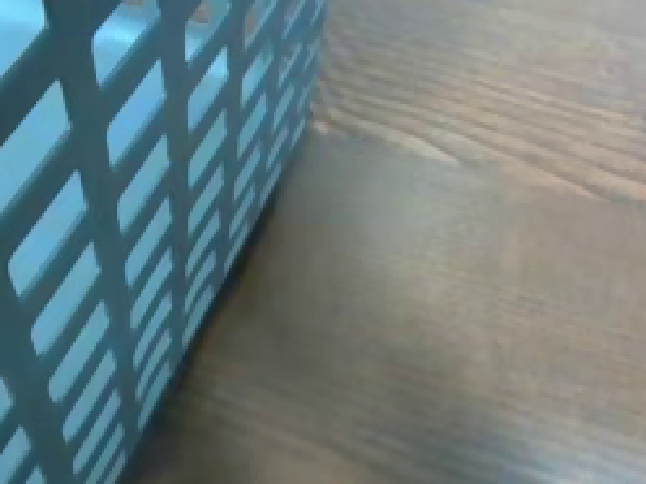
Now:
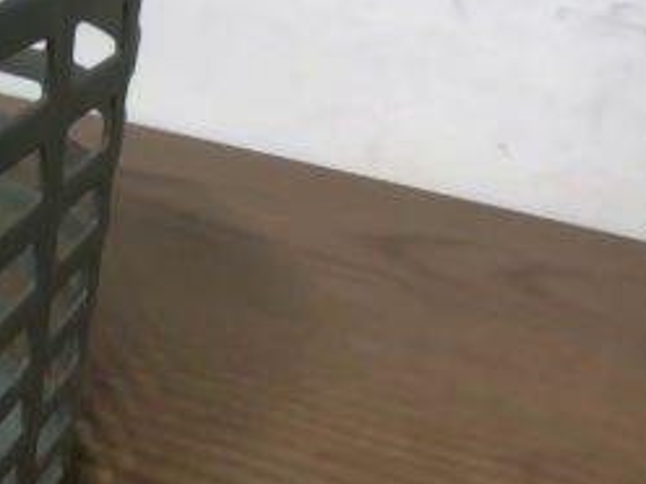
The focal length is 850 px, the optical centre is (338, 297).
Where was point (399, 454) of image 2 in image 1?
[543, 107]
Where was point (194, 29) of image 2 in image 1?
out of view
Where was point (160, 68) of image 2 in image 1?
out of view
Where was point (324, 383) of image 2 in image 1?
[482, 51]
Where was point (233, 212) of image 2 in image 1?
out of view
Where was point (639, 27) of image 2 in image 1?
out of view
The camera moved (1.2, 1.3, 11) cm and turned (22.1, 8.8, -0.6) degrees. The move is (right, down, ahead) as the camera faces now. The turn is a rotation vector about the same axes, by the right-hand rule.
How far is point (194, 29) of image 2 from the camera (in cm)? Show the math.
Match in image 1: out of view, so can't triangulate
Depth by eye ~ 58.8 cm
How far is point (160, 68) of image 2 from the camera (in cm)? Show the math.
Match in image 1: out of view, so can't triangulate
Depth by eye ~ 60.5 cm
